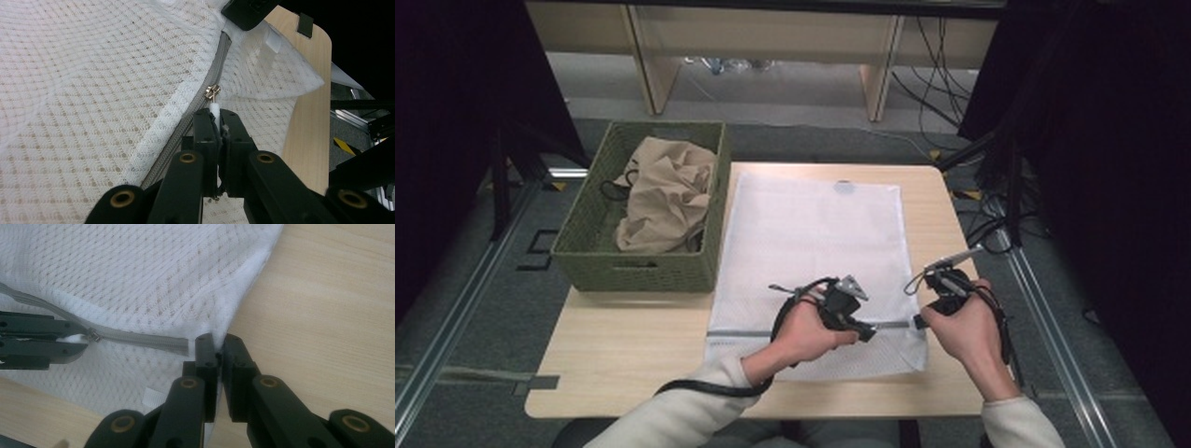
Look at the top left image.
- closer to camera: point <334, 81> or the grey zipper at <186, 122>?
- That's the grey zipper at <186, 122>.
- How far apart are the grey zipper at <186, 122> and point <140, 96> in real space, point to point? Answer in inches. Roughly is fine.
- 2 inches or so.
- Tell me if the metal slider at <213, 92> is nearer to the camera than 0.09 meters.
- no
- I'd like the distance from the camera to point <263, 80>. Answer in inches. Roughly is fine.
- That's 8 inches.
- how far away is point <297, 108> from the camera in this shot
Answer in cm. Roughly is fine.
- Maybe 20 centimeters.
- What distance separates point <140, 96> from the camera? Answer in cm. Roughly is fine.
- Estimated at 15 centimeters.
